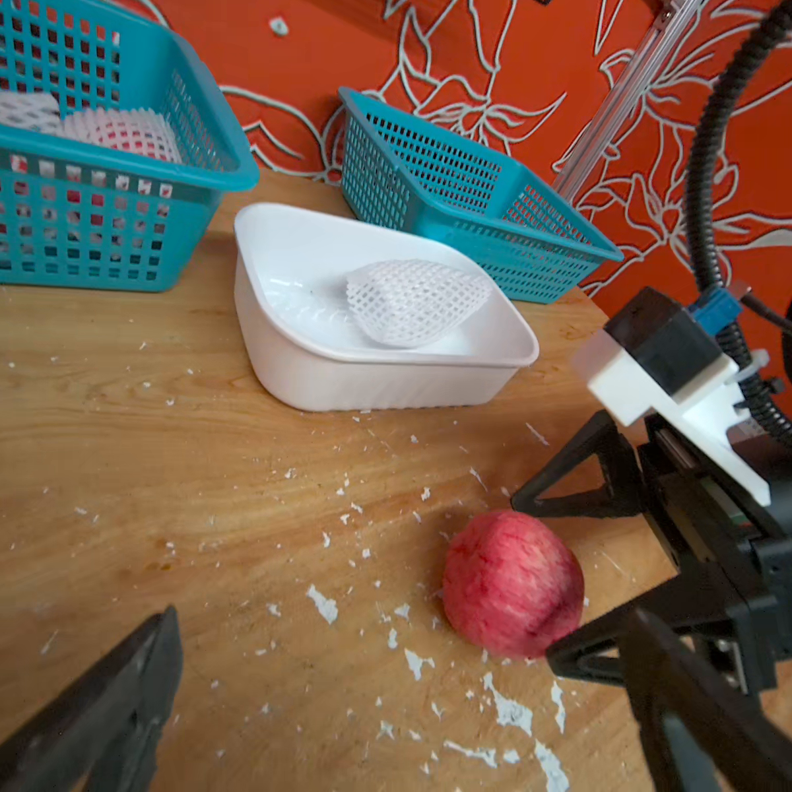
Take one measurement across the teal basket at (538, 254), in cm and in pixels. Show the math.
True size ≈ 35.0 cm
Edge pixels: (345, 140), (593, 271)
Size in the image = √((593 - 345)² + (271 - 140)²) = 280 px
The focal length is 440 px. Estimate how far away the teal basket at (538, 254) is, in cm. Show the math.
Depth = focal length × true size / size in the image = 440 × 35.0 / 280 = 55.0 cm
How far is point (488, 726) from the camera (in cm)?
21.7
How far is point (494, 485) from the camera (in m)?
0.335
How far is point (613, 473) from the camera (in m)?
0.262
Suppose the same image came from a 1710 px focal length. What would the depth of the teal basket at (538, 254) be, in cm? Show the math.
Depth = focal length × true size / size in the image = 1710 × 35.0 / 280 = 213.8 cm
